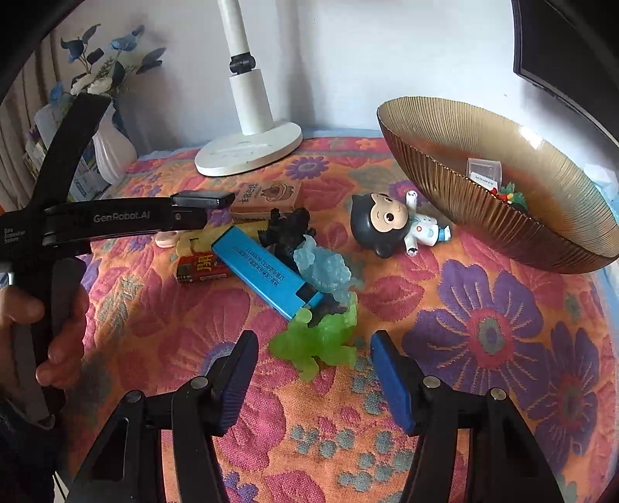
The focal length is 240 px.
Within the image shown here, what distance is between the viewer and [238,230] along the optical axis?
0.15 m

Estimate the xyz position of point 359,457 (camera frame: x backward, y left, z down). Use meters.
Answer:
(-0.087, -0.022, 0.087)

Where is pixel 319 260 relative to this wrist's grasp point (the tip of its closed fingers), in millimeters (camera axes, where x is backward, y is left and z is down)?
(-3, -3, -44)

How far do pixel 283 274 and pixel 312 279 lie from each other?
1.7 cm

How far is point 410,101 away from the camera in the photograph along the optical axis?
0.20 m

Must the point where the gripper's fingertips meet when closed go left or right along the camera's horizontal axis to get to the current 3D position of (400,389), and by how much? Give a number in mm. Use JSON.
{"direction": "right", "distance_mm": 29}

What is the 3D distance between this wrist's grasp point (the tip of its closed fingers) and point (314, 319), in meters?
0.01

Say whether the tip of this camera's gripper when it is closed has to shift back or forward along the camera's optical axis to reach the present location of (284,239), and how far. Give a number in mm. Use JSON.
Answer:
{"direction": "forward", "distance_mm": 28}

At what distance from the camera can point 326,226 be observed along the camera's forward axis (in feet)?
0.60

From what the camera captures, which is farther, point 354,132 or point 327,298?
point 354,132

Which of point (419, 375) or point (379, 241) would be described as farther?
point (379, 241)

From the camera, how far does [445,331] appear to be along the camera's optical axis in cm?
12.0

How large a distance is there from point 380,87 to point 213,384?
1.333ft

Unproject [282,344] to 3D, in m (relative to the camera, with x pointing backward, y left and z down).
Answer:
(-0.115, 0.015, 0.035)

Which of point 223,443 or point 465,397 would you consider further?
point 223,443

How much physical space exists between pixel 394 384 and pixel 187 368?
11.7cm

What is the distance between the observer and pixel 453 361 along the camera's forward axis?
0.11 metres

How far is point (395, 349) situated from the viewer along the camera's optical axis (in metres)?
0.09

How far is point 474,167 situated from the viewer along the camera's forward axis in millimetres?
182

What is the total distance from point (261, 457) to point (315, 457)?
2.7cm

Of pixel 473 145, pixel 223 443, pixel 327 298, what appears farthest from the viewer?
pixel 473 145

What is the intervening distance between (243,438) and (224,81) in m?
0.48

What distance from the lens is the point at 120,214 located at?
0.311ft

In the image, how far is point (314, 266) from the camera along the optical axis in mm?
132

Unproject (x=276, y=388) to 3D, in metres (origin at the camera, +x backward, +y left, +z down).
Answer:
(-0.114, 0.019, 0.060)

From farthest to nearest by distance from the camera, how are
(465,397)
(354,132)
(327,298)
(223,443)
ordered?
(354,132) → (327,298) → (223,443) → (465,397)
